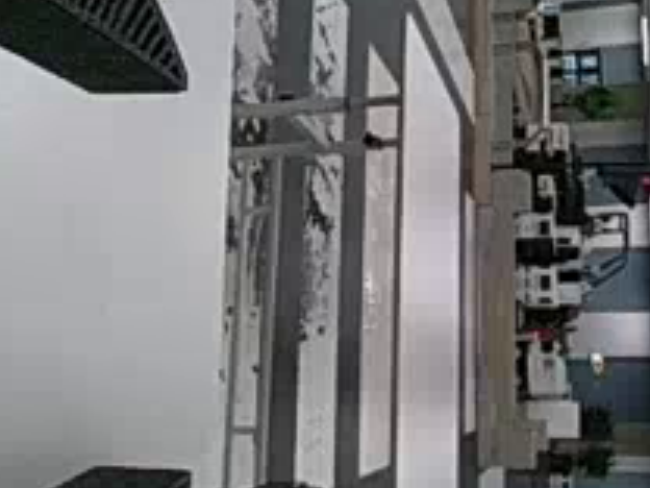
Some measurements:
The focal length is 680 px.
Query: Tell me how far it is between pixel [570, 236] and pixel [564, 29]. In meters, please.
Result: roughly 3.42m
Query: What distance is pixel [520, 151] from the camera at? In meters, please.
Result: roughly 7.22m
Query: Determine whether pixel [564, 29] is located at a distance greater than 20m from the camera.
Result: no
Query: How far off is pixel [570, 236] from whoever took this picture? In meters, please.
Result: roughly 9.20m
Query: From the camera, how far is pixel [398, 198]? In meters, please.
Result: roughly 1.34m
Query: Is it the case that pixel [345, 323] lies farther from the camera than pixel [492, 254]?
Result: no
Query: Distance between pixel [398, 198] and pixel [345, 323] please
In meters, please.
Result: roughly 1.84m
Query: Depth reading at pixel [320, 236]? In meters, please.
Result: roughly 2.89m
